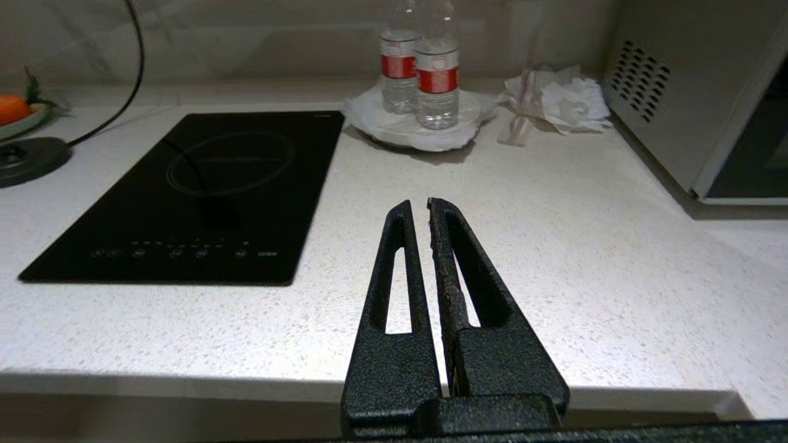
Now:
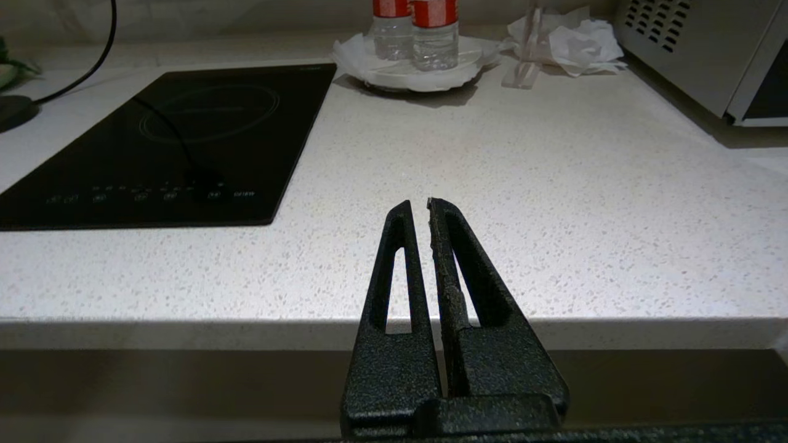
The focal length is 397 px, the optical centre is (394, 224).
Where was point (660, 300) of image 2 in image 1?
[620, 371]
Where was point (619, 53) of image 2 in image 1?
[606, 112]
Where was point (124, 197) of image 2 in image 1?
[160, 253]
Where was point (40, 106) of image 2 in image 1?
[73, 148]
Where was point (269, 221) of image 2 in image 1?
[290, 282]
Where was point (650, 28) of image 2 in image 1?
[632, 96]
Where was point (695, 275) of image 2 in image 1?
[652, 347]
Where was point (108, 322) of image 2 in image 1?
[156, 376]
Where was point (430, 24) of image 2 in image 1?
[433, 90]
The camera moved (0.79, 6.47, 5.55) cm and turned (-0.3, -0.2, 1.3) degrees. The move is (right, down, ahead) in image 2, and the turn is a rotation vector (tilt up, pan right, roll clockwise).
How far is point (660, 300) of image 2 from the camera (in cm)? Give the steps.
Same point in image 1: (620, 371)
Lens distortion: small
Without the rotation = (620, 371) rotated by (0.3, 0.2, -1.3) degrees = (625, 364)
Shift in y = 364 - 300 = 64 px
Pixels from centre = 364 - 224 = 140 px
Depth = (focal length * move down - pixels from centre * move ahead) / shift = (397 * 6.47 - 140 * 5.55) / 64 = (2568.59 - 777) / 64 = 1791.59 / 64 = 28.0 cm
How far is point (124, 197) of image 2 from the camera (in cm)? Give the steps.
Same point in image 1: (160, 253)
Lens distortion: small
Without the rotation = (160, 253) rotated by (0.3, 0.2, -1.3) degrees = (163, 256)
Shift in y = 256 - 197 = 59 px
Pixels from centre = 256 - 224 = 32 px
Depth = (focal length * move down - pixels from centre * move ahead) / shift = (397 * 6.47 - 32 * 5.55) / 59 = (2568.59 - 177.6) / 59 = 2390.99 / 59 = 40.5 cm
